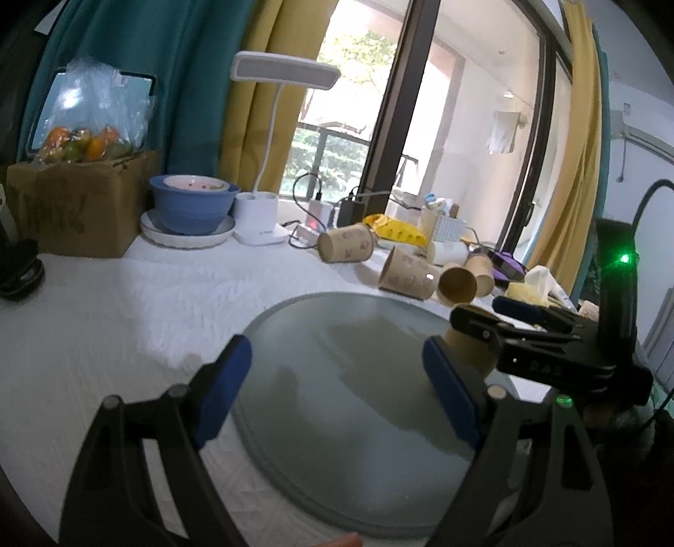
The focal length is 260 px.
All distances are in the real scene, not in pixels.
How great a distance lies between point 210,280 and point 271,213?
0.227 meters

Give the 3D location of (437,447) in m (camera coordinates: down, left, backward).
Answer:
(0.140, -0.082, -0.161)

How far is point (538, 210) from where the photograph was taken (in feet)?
3.958

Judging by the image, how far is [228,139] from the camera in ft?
1.338

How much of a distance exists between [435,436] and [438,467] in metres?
0.031

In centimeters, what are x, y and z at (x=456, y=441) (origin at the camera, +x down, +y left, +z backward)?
(14.4, -10.4, -16.8)

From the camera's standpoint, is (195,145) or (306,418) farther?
(195,145)

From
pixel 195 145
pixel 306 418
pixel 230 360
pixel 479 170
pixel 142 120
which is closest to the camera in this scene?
pixel 230 360

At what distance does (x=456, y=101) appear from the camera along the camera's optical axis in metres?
1.688

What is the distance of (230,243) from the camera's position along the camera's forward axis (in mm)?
414

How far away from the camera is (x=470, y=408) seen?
69 mm

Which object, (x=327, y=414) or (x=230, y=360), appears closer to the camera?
(x=230, y=360)

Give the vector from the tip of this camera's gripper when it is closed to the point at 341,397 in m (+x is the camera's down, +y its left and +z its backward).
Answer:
(0.068, -0.006, -0.064)

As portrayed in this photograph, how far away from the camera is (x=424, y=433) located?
17.4 centimetres

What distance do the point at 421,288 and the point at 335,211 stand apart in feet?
0.923

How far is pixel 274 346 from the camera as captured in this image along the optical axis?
230mm

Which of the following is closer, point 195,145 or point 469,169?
point 195,145

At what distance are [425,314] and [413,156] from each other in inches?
79.39

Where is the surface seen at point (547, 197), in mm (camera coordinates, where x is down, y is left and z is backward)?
(-480, -1344, -1171)

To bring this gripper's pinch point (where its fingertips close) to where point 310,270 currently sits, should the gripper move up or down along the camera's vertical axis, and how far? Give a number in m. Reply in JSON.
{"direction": "up", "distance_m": 0.039}

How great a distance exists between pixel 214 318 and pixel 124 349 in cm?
10.1

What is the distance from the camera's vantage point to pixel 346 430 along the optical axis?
166mm

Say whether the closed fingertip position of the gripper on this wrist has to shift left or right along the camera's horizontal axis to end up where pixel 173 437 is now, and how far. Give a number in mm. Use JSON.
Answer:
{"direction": "left", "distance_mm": 46}

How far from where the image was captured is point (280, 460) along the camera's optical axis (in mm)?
131

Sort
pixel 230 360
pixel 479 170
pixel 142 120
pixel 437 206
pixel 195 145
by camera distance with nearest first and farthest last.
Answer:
1. pixel 230 360
2. pixel 142 120
3. pixel 195 145
4. pixel 437 206
5. pixel 479 170

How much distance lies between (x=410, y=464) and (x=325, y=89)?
45.4 cm

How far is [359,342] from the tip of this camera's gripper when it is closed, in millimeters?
148
